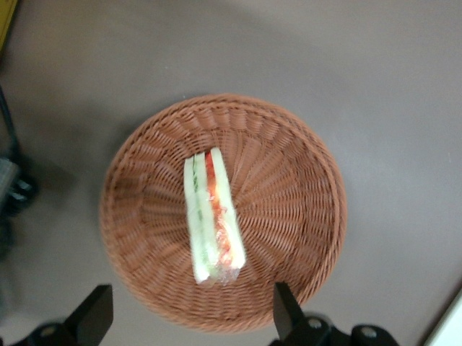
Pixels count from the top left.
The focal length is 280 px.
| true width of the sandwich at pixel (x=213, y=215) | 50 millimetres |
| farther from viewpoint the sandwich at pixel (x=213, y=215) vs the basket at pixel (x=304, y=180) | the basket |
